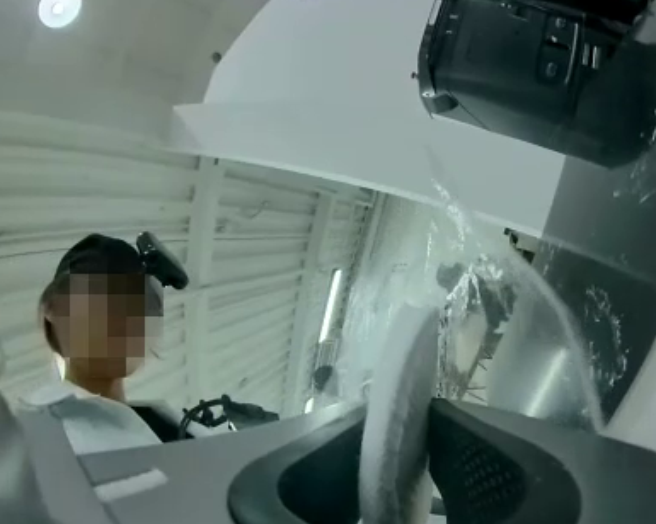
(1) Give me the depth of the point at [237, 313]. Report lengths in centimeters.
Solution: 280.7 centimeters
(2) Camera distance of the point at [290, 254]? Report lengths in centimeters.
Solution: 331.3 centimeters
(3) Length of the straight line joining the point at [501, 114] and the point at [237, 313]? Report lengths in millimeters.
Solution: 2831 millimeters
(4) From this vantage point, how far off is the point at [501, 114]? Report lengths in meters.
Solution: 0.759 meters
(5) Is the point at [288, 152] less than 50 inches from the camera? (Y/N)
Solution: Y
